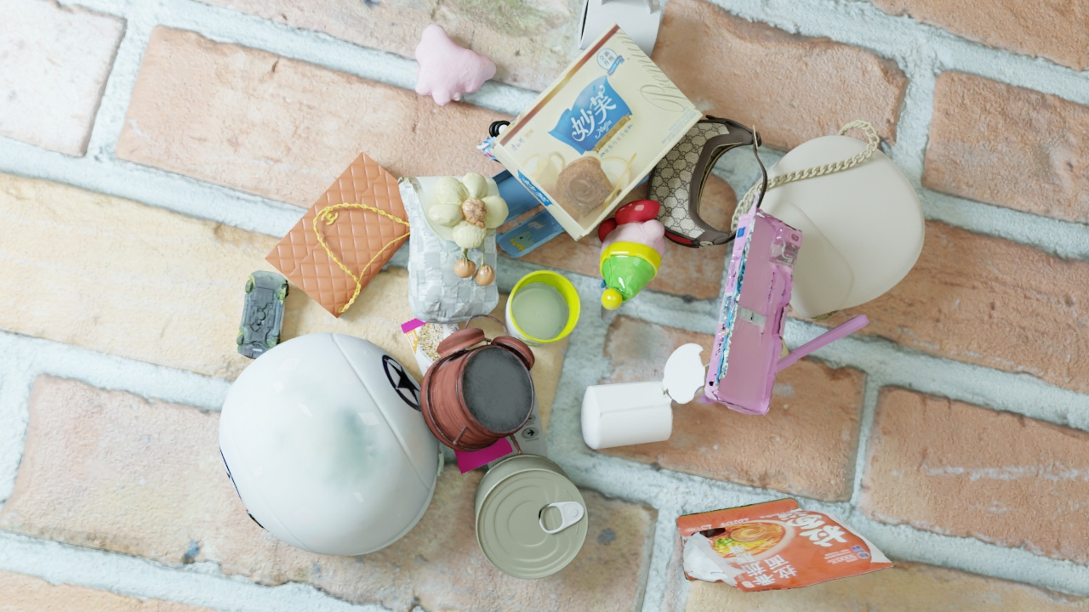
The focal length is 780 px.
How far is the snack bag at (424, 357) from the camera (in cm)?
94.0
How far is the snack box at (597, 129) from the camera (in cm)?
92.1
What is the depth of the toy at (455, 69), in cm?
97.4
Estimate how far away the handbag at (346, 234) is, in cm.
93.7
